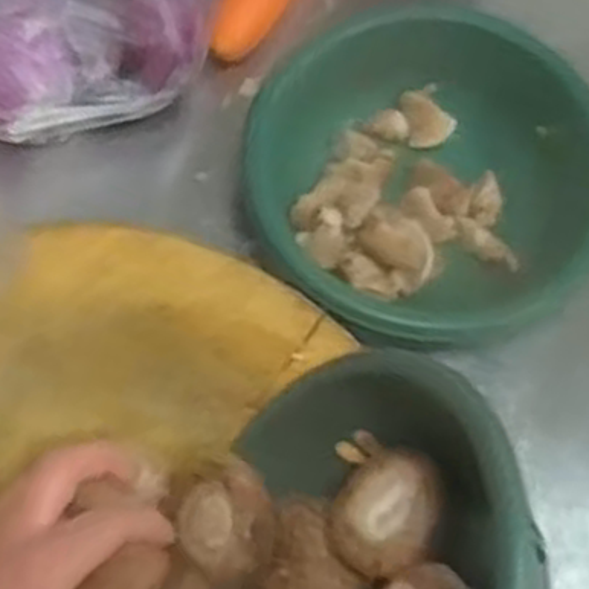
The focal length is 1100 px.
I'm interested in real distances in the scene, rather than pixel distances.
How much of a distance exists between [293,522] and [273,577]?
25 mm

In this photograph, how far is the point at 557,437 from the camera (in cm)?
64.4

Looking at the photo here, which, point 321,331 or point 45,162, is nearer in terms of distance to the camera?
point 321,331

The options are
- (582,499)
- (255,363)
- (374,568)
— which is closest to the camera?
(374,568)

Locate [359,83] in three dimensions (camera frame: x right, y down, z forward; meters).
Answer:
(0.038, -0.125, 0.659)

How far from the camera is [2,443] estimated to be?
521mm

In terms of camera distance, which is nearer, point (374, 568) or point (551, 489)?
point (374, 568)

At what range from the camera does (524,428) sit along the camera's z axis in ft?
2.106

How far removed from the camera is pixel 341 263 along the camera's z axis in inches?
24.72

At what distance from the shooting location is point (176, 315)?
563 mm

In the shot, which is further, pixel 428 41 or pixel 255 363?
pixel 428 41

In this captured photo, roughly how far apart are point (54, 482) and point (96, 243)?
0.163 metres

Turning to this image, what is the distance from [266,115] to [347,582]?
0.276 meters

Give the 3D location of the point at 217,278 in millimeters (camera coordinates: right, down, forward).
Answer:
(-41, -8, 575)

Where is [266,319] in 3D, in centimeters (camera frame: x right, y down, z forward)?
(-1.5, 1.3, 57.1)

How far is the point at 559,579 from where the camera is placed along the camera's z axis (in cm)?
61.6

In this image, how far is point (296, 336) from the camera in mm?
570

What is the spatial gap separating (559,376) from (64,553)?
336 mm

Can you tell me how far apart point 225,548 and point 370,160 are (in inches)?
11.12

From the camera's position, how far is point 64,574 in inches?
16.64

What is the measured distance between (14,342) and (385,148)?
0.867 ft

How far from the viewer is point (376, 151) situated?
2.220 feet

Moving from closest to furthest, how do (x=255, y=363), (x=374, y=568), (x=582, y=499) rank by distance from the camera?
(x=374, y=568)
(x=255, y=363)
(x=582, y=499)
